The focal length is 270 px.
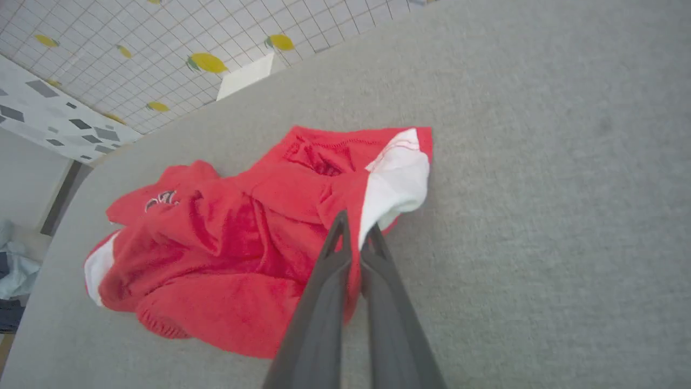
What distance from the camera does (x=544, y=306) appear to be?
0.403 ft

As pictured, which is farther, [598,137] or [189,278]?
[189,278]

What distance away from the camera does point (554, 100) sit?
0.529 ft

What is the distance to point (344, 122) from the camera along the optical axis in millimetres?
232

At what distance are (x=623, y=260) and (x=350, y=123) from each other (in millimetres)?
188

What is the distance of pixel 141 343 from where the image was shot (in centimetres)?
22.9

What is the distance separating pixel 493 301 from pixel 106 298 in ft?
0.936

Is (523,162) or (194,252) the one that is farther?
(194,252)

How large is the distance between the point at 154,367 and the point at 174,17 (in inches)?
34.09

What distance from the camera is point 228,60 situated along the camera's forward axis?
0.843m

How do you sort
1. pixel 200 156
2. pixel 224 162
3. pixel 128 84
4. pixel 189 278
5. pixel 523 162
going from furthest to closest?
pixel 128 84, pixel 200 156, pixel 224 162, pixel 189 278, pixel 523 162

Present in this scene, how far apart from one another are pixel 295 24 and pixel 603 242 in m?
0.836

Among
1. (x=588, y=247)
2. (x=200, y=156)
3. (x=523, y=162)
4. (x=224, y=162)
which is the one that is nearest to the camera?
(x=588, y=247)

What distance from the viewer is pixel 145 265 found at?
19.9cm

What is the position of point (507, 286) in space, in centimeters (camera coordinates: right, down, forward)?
(8.1, 4.7, 13.2)

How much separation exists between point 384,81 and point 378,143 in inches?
3.29

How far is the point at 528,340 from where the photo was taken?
121 millimetres

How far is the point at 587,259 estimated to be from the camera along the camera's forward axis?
0.403 feet

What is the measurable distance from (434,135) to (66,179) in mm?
2297

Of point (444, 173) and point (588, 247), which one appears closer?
point (588, 247)

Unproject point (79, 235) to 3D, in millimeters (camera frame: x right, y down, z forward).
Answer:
(-399, 65, 383)

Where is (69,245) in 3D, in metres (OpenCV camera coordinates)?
(-0.424, 0.081, 0.391)

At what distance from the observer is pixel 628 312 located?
0.109m
